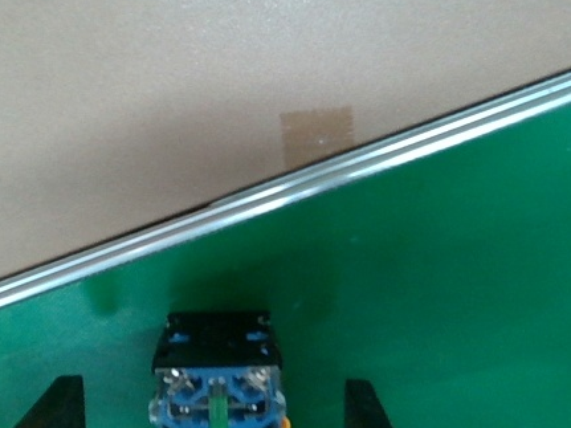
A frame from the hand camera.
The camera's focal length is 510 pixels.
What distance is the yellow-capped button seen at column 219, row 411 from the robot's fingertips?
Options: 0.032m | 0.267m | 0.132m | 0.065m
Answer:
0.032m
